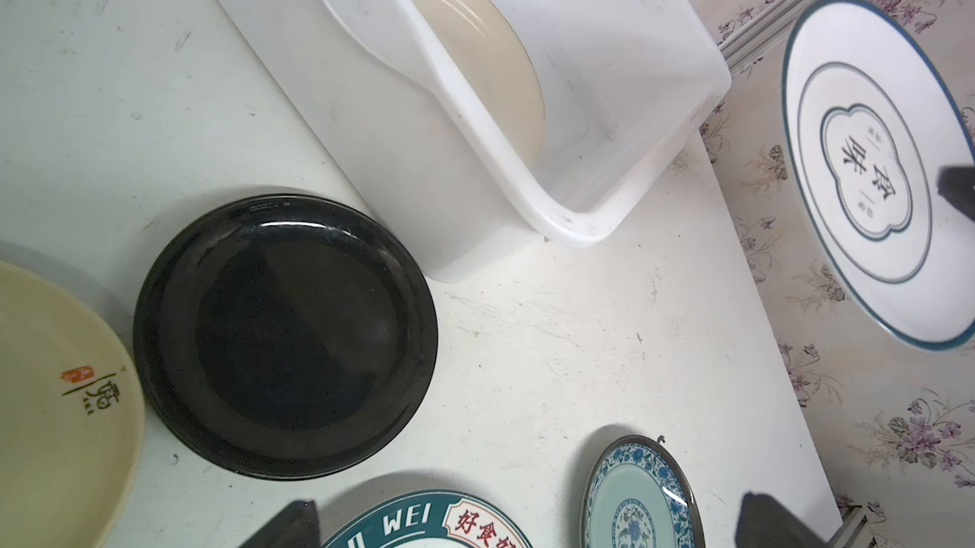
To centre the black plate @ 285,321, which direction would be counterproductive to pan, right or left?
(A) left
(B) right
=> B
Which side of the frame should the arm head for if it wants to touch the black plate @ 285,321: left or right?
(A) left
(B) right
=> A
